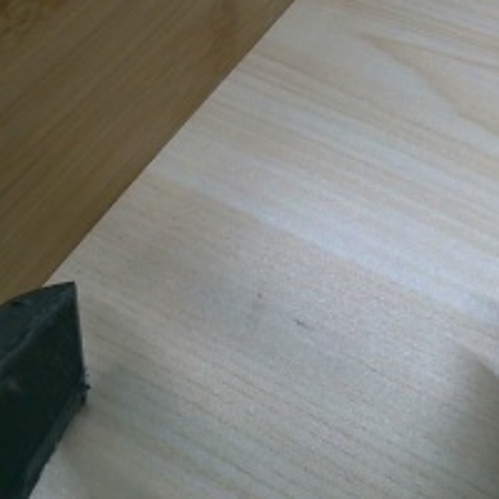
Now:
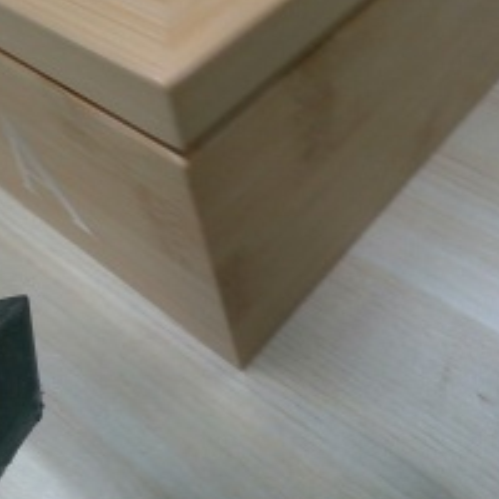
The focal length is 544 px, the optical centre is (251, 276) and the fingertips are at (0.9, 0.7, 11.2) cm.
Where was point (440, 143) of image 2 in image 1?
[255, 42]
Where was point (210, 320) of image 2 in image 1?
out of view
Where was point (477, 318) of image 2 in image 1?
[295, 232]
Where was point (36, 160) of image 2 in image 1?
out of view
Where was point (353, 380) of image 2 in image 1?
[146, 322]
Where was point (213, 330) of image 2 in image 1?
out of view
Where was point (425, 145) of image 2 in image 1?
[229, 39]
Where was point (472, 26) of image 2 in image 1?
out of view
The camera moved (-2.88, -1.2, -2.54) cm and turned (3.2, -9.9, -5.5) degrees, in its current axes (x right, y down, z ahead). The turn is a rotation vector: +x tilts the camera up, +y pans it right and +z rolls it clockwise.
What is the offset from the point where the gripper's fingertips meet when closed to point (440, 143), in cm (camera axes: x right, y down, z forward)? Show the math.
Match in image 1: (255, 42)
Lens distortion: small
With the camera's turn undone = (255, 42) rotated by (-3.2, 9.9, 5.5) degrees = (370, 79)
Parallax in x = 370 - 440 = -70 px
Pixels from centre = 370 - 251 = 119 px
Depth = (focal length × move right - pixels from centre × move ahead) / parallax = (544 × (-2.88) - 119 × (-2.54)) / (-70) = (-1566.72 - (-302.26)) / (-70) = -1264.46 / (-70) = 18.1 cm
Right of the camera = (x - centre x) × depth / focal length = (440 - 251) × 18.1 / 544 = 6.3 cm
Down from the camera = (y - centre y) × depth / focal length = (143 - 276) × 18.1 / 544 = -4.4 cm
From the fingertips = (right, down, depth) - fingertips = (6.3, -4.4, 18.1) - (0.9, 0.7, 11.2) = (5.4, -5.1, 6.9) cm
Between the fingers? no
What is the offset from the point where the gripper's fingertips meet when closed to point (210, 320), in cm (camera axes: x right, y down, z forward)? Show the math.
Match in image 1: out of view, so can't triangulate
Depth ≈ 12.6 cm
Right of the camera = (x - centre x) × depth / focal length = (210 - 251) × 12.6 / 544 = -0.9 cm
Down from the camera = (y - centre y) × depth / focal length = (320 - 276) × 12.6 / 544 = 1.0 cm
From the fingertips = (right, down, depth) - fingertips = (-0.9, 1.0, 12.6) - (0.9, 0.7, 11.2) = (-1.8, 0.3, 1.4) cm
Between the fingers? maybe
